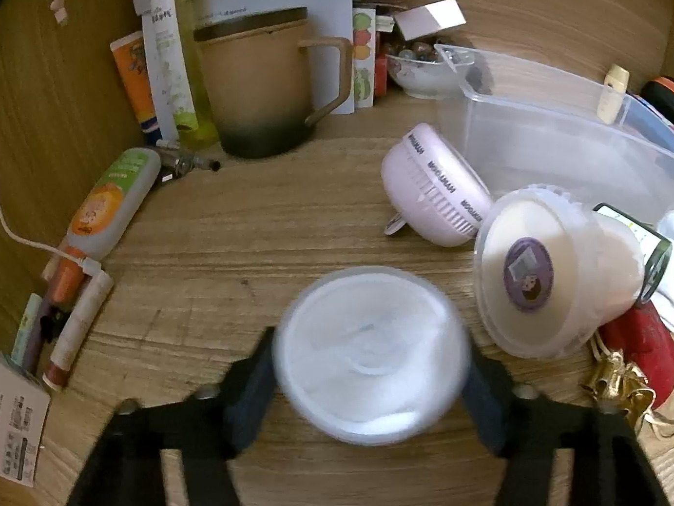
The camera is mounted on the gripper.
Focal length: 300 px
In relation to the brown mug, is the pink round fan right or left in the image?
right
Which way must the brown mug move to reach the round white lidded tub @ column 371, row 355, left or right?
right
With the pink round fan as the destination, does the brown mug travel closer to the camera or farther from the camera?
closer
